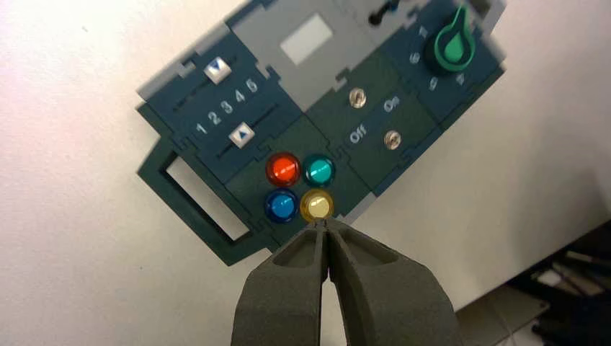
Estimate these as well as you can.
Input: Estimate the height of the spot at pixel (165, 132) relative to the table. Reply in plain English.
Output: Measured up from the table, the spot at pixel (165, 132) is at 88 millimeters.
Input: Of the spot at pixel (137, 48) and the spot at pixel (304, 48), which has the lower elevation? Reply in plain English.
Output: Of the spot at pixel (137, 48) and the spot at pixel (304, 48), the spot at pixel (137, 48) is lower.
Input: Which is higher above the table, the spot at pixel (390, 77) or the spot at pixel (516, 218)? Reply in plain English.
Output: Of the spot at pixel (390, 77) and the spot at pixel (516, 218), the spot at pixel (390, 77) is higher.
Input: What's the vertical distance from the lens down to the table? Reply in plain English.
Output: The lens's height over the table is 379 millimeters.
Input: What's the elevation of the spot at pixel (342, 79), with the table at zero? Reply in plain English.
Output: Relative to the table, the height of the spot at pixel (342, 79) is 87 millimeters.
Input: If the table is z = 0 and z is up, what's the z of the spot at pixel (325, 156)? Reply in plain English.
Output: The spot at pixel (325, 156) is 88 millimeters above the table.
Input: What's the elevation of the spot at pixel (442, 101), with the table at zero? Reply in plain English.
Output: Measured up from the table, the spot at pixel (442, 101) is at 87 millimeters.
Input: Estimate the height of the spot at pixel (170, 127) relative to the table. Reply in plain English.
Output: Measured up from the table, the spot at pixel (170, 127) is at 88 millimeters.
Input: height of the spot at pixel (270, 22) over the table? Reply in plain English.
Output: Relative to the table, the height of the spot at pixel (270, 22) is 86 millimeters.
